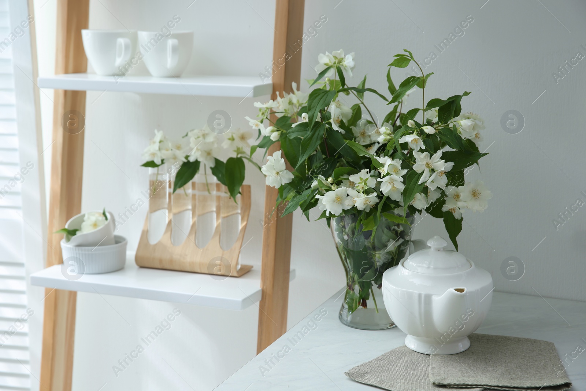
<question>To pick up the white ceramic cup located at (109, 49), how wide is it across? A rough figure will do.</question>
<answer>About 86 mm.</answer>
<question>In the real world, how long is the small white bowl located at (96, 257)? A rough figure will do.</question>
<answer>About 107 mm.</answer>
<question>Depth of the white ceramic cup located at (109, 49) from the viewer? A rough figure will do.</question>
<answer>About 1360 mm.</answer>
